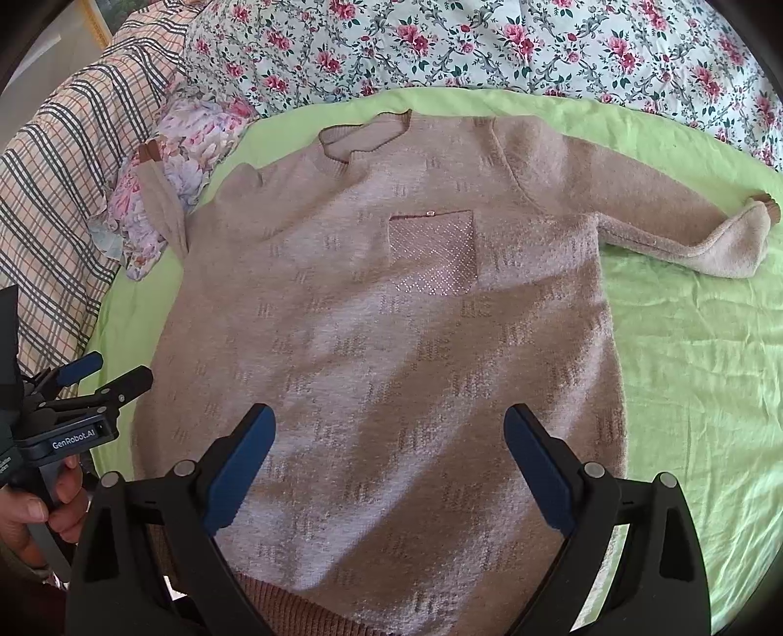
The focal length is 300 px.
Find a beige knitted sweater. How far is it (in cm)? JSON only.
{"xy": [391, 352], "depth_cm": 22.8}
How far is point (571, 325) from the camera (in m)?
0.185
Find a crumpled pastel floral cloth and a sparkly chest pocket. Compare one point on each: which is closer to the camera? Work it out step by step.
Crumpled pastel floral cloth: at (193, 139), depth ≈ 45.3 cm
Sparkly chest pocket: at (433, 252), depth ≈ 26.1 cm
Comparison: 26.1 < 45.3
Answer: sparkly chest pocket
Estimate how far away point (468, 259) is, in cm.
24.4
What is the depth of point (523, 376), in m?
0.178
